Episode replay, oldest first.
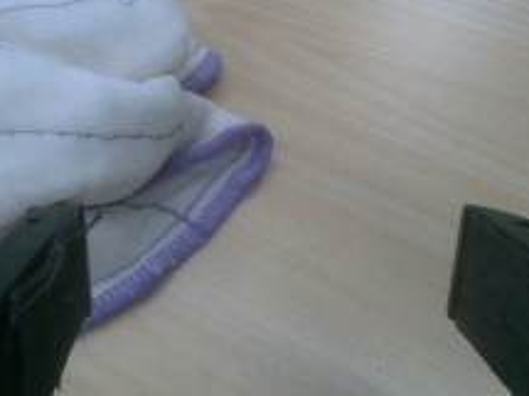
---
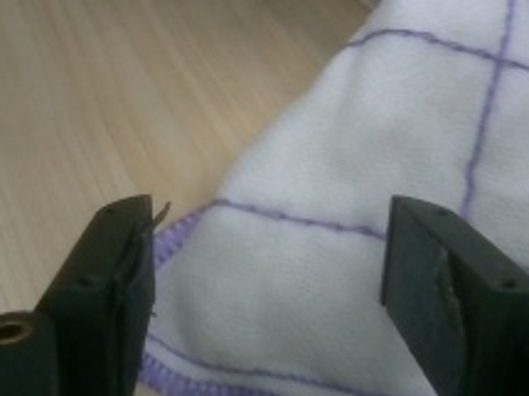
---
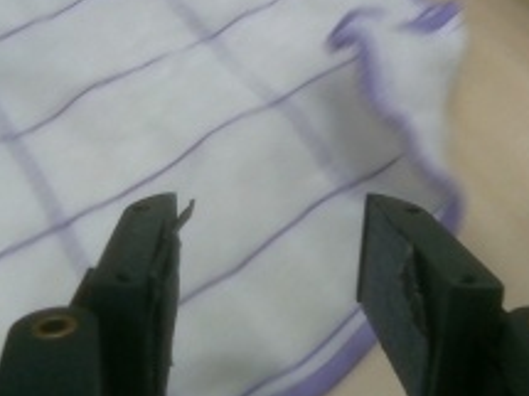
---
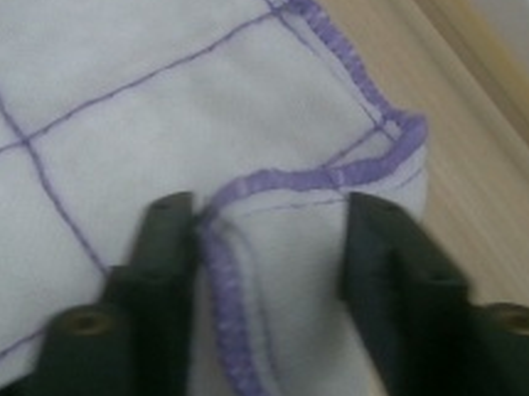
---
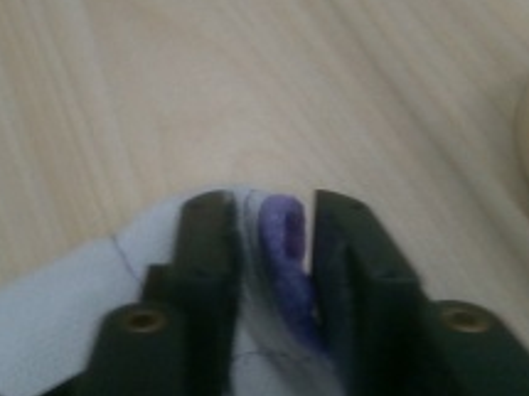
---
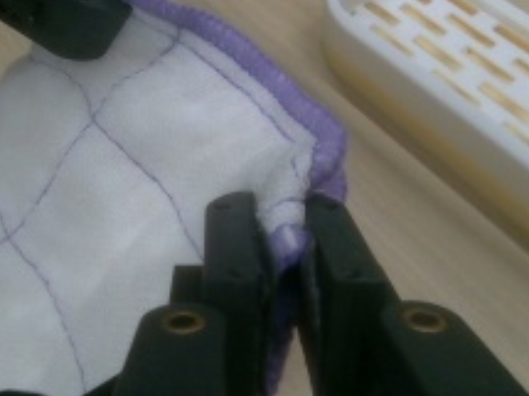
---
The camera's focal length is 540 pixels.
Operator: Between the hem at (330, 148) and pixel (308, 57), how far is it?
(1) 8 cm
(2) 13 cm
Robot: (2) 13 cm
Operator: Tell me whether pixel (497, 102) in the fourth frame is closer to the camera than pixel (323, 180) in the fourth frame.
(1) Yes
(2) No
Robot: (2) No
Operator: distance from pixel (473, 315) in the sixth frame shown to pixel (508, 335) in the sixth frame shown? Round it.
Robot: 1 cm
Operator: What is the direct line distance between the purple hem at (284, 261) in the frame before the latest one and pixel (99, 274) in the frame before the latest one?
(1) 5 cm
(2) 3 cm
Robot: (1) 5 cm
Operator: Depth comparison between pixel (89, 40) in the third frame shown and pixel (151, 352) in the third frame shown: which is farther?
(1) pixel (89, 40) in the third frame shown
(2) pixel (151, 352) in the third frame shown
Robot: (1) pixel (89, 40) in the third frame shown
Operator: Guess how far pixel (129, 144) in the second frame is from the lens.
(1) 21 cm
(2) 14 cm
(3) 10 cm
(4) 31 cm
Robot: (2) 14 cm
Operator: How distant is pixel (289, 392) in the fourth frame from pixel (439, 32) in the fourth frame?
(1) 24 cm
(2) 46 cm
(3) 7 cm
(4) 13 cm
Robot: (4) 13 cm
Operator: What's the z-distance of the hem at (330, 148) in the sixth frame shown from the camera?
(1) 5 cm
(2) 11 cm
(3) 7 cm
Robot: (2) 11 cm
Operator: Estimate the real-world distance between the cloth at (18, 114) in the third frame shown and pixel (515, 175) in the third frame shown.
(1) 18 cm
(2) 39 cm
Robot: (1) 18 cm
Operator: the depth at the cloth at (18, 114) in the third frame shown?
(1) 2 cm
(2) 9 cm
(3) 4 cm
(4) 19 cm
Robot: (4) 19 cm
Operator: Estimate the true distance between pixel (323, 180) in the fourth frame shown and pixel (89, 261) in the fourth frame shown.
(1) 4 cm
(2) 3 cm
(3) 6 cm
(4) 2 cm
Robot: (3) 6 cm
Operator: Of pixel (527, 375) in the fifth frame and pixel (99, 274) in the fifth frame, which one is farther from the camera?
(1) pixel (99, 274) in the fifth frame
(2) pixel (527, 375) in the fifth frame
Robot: (1) pixel (99, 274) in the fifth frame
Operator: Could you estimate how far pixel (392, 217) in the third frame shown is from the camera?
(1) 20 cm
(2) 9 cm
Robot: (2) 9 cm
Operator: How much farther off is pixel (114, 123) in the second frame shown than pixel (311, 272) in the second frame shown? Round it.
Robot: 2 cm
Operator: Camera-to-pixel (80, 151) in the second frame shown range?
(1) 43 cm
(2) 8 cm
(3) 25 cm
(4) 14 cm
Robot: (4) 14 cm
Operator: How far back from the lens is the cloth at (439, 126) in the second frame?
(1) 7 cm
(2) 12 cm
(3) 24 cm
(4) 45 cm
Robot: (2) 12 cm
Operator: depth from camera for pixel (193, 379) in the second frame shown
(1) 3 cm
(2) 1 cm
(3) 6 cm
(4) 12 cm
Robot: (4) 12 cm
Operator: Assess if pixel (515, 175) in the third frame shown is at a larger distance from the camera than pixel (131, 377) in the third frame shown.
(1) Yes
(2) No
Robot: (1) Yes
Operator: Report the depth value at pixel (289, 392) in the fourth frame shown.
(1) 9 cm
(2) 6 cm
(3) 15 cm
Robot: (1) 9 cm
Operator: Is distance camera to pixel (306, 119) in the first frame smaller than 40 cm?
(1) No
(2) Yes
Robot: (2) Yes
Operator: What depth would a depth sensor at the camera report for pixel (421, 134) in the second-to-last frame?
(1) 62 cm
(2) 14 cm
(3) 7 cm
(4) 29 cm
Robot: (2) 14 cm
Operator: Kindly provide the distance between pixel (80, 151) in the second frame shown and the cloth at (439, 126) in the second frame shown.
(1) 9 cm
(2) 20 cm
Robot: (1) 9 cm
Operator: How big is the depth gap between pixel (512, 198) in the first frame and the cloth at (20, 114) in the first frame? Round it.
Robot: 4 cm
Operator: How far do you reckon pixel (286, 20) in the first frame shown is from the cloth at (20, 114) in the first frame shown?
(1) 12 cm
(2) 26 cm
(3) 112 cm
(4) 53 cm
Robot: (1) 12 cm
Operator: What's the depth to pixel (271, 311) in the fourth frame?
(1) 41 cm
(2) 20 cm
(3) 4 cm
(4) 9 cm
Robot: (4) 9 cm
